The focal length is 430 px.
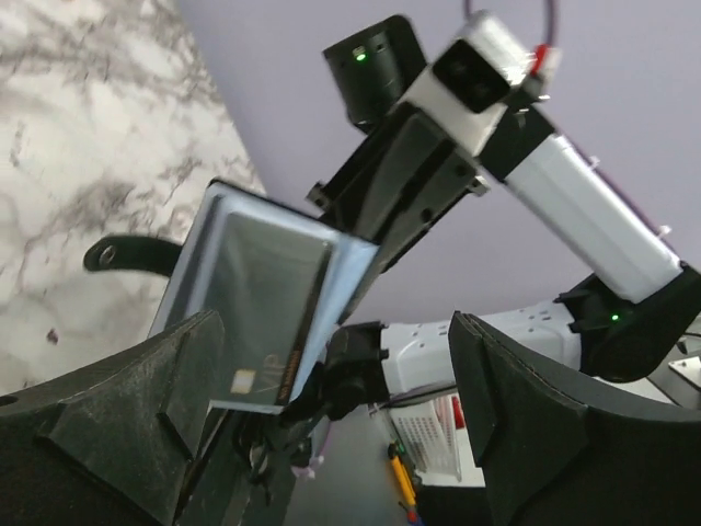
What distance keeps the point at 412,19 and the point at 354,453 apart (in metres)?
0.66

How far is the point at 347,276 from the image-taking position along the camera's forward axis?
219 millimetres

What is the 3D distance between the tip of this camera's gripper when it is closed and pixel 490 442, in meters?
0.06

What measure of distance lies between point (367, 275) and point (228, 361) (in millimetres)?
87

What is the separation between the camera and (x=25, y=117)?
0.31 metres

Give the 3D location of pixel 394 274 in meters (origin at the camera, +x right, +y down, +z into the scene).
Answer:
(0.071, 0.011, 0.753)

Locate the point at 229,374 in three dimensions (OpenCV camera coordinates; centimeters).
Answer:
(-5.7, 4.8, 19.5)

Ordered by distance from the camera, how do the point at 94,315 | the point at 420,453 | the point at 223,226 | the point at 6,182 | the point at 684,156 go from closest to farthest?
the point at 223,226 < the point at 6,182 < the point at 94,315 < the point at 684,156 < the point at 420,453

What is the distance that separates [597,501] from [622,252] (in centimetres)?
36.5

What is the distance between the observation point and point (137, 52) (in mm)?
469

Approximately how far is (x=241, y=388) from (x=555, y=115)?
2.008 ft

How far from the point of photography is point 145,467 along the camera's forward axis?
94 mm

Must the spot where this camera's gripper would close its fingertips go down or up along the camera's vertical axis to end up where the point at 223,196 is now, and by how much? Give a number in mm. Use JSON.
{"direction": "up", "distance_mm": 50}

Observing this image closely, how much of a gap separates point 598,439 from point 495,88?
21.8cm

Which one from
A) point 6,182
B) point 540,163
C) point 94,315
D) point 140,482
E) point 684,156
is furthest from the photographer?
point 684,156

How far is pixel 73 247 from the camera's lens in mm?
312

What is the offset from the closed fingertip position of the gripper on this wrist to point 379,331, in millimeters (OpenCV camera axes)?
(35, 51, 327)

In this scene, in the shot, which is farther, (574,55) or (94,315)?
(574,55)

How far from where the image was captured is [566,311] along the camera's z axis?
1.410ft

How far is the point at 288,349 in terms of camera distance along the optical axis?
0.21m

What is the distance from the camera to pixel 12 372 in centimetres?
24.6

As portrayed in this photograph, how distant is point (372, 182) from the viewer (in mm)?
246

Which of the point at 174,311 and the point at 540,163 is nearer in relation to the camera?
the point at 174,311

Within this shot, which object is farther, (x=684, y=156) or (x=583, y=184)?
(x=684, y=156)

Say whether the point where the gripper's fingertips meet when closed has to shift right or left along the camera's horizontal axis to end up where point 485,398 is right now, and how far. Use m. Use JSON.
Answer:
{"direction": "right", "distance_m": 0.041}

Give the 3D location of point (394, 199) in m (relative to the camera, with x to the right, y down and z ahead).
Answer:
(0.024, -0.040, 0.250)

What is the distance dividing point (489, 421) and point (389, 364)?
1.093 feet
